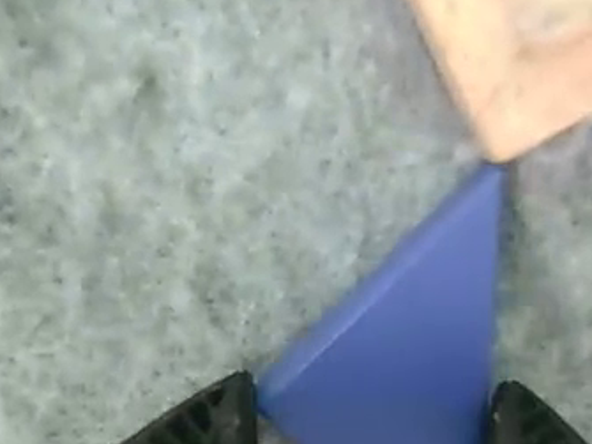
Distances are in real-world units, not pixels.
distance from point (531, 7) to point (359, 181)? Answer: 0.032 metres
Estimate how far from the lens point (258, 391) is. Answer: 0.117 metres
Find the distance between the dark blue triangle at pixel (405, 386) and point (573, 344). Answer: 0.029 metres
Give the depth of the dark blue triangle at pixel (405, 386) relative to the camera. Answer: 0.113 metres
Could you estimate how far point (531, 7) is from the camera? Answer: 0.106 metres
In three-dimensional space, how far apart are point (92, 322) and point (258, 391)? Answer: 0.027 metres
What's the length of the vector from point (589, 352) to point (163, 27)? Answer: 0.079 metres
